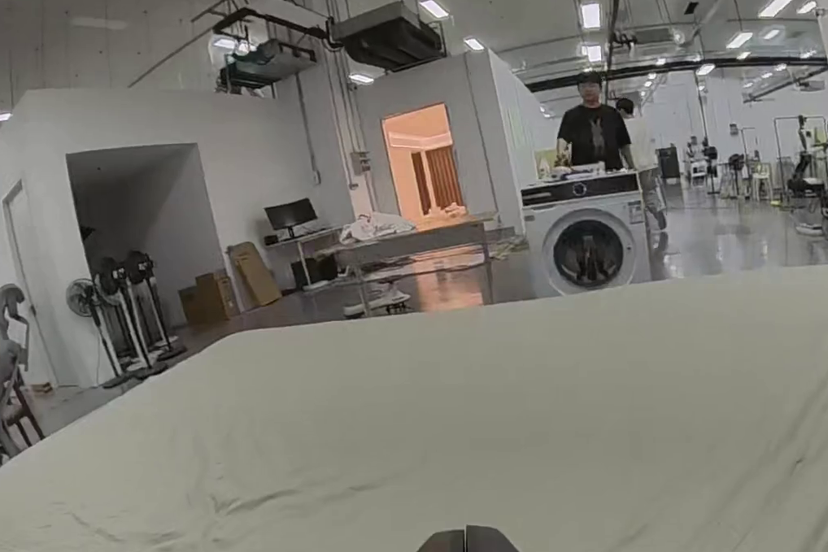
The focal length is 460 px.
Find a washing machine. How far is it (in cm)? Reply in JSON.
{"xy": [587, 235], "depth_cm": 225.2}
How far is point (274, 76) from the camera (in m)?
6.072
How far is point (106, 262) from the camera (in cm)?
324.8
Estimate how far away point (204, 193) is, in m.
5.145
